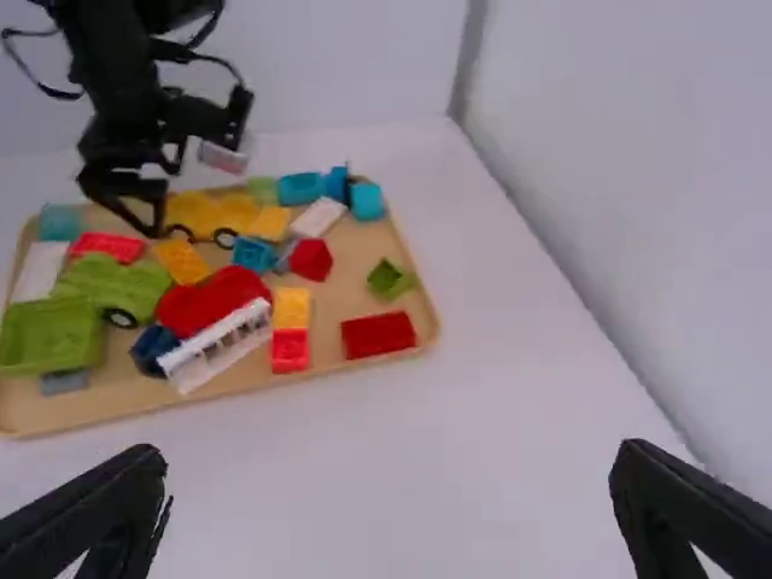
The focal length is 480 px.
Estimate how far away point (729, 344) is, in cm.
38.3
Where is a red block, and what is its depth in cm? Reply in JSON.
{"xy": [387, 332], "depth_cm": 42.6}
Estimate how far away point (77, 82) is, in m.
0.36
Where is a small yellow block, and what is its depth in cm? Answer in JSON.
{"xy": [175, 253], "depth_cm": 45.7}
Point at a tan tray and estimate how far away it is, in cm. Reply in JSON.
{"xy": [118, 392], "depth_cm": 38.4}
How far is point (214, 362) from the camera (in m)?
0.40
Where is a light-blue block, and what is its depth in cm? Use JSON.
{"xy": [368, 208], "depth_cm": 53.9}
